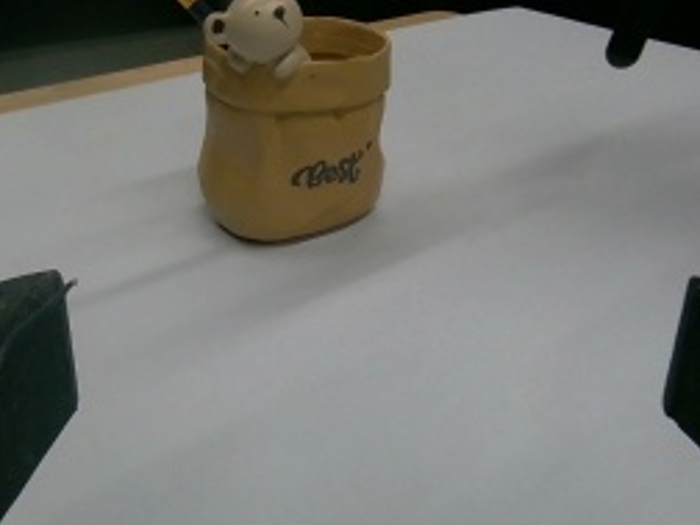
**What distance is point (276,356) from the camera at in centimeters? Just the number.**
20

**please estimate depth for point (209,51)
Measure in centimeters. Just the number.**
23

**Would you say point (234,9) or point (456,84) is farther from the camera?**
point (456,84)

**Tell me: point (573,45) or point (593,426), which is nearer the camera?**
point (593,426)

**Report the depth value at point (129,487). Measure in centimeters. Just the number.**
16

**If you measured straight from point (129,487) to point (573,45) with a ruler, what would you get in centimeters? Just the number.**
52

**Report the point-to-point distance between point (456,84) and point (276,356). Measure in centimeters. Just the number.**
31

